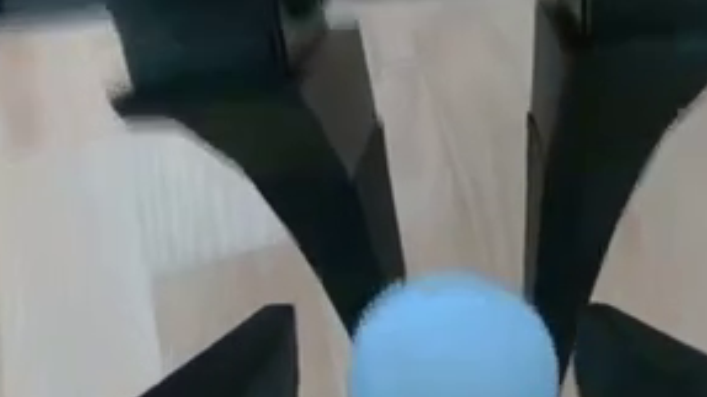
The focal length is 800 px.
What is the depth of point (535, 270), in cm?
13.0
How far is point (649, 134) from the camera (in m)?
0.11
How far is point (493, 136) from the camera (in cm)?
24.1
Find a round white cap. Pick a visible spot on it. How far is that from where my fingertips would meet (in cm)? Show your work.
Where the fingertips would meet: at (442, 344), depth ≈ 11.0 cm
Round white cap: at (454, 378), depth ≈ 9.9 cm
Forward = object depth − fingertip depth = 9.9 − 11.0 = -1.1 cm
Right of the fingertips ≈ 0.1 cm
Down from the fingertips ≈ 0.2 cm
Straight-line distance = √(forward² + right² + down²) = √((-1.1)² + 0.1² + 0.2²) = 1.1 cm
